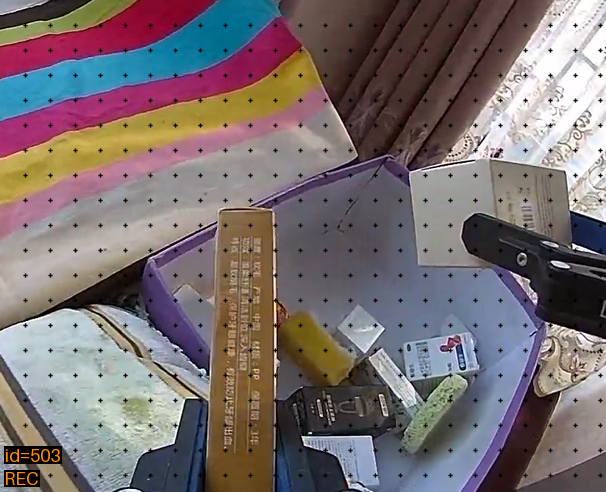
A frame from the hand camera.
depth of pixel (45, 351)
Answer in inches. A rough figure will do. 6 inches.
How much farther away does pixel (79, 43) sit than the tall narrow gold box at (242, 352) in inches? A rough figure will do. 12 inches.
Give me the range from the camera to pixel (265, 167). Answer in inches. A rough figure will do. 15 inches.
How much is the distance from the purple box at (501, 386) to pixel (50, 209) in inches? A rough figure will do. 16 inches.
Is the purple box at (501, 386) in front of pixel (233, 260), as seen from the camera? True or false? False.
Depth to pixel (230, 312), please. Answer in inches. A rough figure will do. 4 inches.
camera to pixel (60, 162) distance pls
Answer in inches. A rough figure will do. 11 inches.
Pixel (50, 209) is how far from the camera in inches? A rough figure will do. 10 inches.
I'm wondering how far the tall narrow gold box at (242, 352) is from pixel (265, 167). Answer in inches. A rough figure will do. 11 inches.
